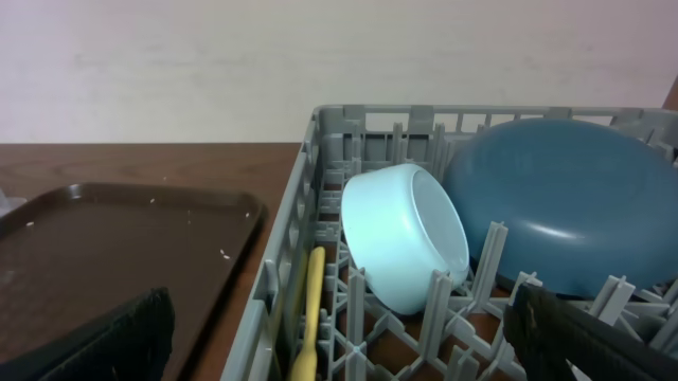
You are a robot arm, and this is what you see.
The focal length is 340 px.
- Now determine: point (209, 46) or the cream spoon at (310, 307), which is farther from the camera?
- point (209, 46)
- what is the distance from camera to point (162, 31) minus the distance to point (170, 195)
- 72 mm
- Please report the distance between the lens and point (412, 59).
- 544 mm
- Verify: point (308, 338) has smaller depth from the camera than point (247, 261).
- yes
- Compute the depth of point (307, 166) in camera coordinates.
- 355 mm
- How long would a straight line from the cream spoon at (310, 307) to point (308, 338) be?
- 28 mm
- I'm wondering how far point (307, 166) is from point (412, 59).
- 303 mm
- What is the Euclidean distance between point (209, 46) and point (170, 195)?
- 249 mm
